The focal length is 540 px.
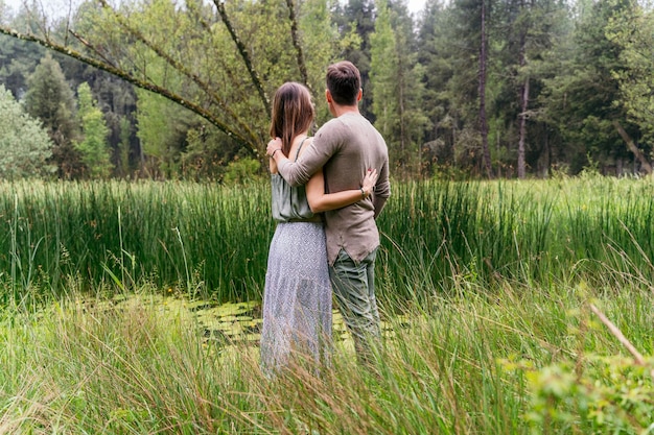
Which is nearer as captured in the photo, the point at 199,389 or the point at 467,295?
the point at 199,389

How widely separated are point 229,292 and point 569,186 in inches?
294

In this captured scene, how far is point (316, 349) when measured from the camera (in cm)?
216

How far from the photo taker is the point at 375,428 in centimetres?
134

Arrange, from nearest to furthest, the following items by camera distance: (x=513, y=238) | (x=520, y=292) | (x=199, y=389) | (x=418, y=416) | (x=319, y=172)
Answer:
(x=418, y=416) < (x=199, y=389) < (x=319, y=172) < (x=520, y=292) < (x=513, y=238)

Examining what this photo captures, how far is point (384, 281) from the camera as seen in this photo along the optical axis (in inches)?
156

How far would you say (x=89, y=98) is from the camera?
43906 mm

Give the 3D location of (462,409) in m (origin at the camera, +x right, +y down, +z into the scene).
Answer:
(0.35, 0.50, 1.41)

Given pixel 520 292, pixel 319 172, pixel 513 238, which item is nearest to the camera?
pixel 319 172

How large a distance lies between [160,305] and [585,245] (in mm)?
3510

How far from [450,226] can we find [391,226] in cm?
48

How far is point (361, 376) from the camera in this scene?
6.12 feet

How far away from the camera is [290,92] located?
2471 millimetres

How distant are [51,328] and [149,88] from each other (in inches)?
216

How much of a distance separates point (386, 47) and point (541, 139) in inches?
452

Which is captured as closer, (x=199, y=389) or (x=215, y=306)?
(x=199, y=389)

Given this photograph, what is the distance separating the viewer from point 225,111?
26.7 ft

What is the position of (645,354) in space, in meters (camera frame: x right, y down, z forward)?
(1.07, 0.46, 1.82)

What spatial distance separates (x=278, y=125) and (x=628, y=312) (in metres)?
1.77

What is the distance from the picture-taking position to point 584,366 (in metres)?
1.63

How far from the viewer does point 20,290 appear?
430 cm

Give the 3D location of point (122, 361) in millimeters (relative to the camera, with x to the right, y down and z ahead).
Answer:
(-809, 571, 2148)

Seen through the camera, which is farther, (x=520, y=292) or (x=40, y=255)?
(x=40, y=255)
